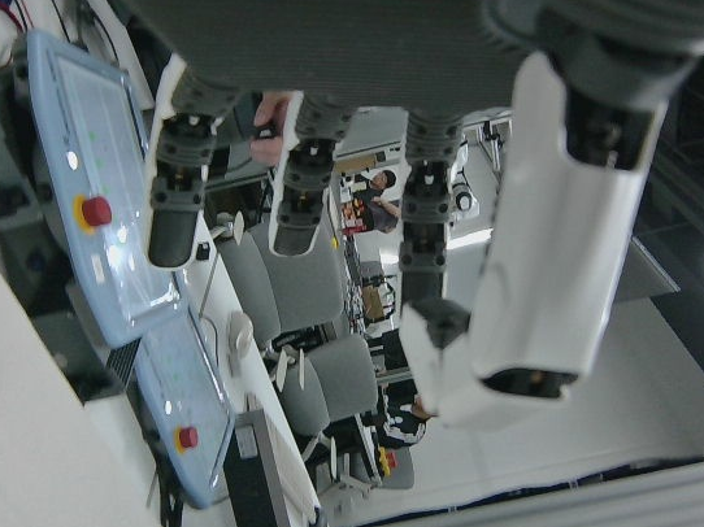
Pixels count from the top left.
Estimate depth: pixel (238, 5). (Unit: cm) Just the number. Answer: 8
Camera distance of pixel (450, 99)? (Unit: cm) Just the number. Answer: 10
Quick one: pixel (340, 22) or pixel (133, 438), which is farther out from the camera? Answer: pixel (133, 438)
